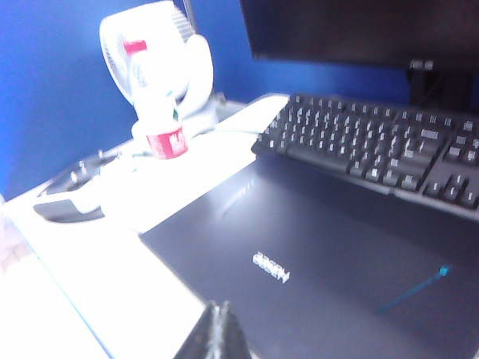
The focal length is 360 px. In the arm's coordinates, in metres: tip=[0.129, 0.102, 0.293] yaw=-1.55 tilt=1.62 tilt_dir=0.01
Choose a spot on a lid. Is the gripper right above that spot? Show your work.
Lid: at (337, 271)
Going straight down, the gripper lands: below the image
Error right in the image: about 0.050 m
Error up in the image: about 0.197 m
Image right, in the arm's axes = (cos(yaw), sin(yaw)) = (cos(-1.55), sin(-1.55)) = (0.021, -1.000)
Image up, in the arm's axes = (-sin(yaw), cos(yaw)) = (1.000, 0.021)
Move = error right * image right + error up * image up = 0.050 * (0.021, -1.000) + 0.197 * (1.000, 0.021) = (0.198, -0.046) m
New position = tip + move = (0.129, 0.102) + (0.198, -0.046) = (0.327, 0.056) m
Length of the move = sqrt(0.198^2 + (-0.046)^2) = 0.203 m
Lined up (within 0.02 m)? 0.203 >= 0.02, so no
